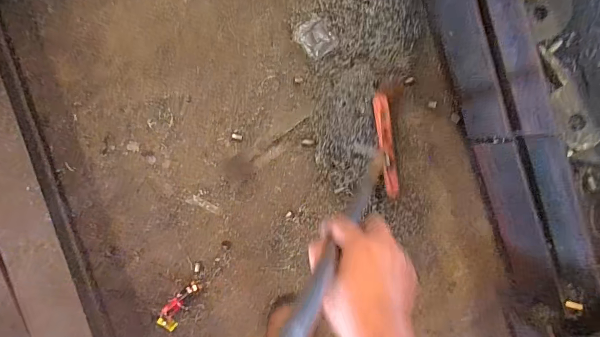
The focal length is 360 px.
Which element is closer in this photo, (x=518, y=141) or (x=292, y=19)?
(x=518, y=141)

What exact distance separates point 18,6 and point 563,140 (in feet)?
3.879

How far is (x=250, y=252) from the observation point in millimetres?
900

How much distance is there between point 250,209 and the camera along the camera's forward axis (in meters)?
0.898

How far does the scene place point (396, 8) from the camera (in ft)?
2.849

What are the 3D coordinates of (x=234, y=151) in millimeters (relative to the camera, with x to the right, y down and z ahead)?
(-162, -42, 886)

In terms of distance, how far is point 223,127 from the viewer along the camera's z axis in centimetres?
88.1

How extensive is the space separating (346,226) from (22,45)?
0.908 m

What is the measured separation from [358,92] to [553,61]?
0.365 m

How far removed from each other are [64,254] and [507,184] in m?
0.943

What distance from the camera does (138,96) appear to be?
870mm

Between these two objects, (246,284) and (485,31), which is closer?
(485,31)

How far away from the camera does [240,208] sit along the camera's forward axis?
897 millimetres

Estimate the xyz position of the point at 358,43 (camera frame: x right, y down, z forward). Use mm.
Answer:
(143, -305, 865)

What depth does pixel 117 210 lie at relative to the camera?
35.08 inches

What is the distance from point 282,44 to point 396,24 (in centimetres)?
28.2

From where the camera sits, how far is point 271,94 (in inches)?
34.96

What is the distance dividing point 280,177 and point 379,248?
0.584 m

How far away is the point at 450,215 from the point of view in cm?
93.2

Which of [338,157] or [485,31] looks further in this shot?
[338,157]

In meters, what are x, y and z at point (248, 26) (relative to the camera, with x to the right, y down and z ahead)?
(-0.126, -0.349, 0.875)
